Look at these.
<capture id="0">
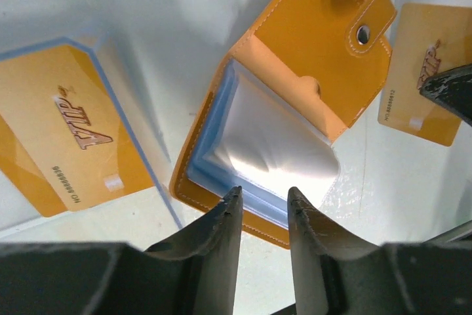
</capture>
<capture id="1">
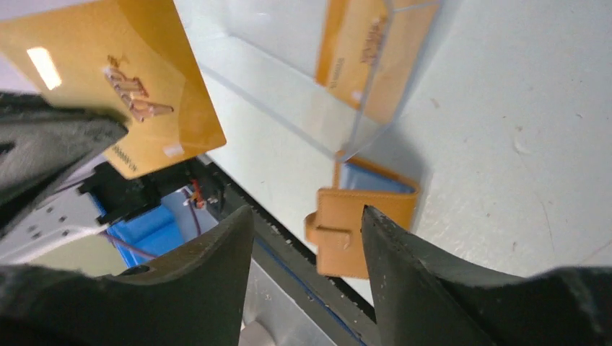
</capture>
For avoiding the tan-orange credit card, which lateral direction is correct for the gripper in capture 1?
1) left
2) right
2
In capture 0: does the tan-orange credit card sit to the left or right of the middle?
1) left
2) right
2
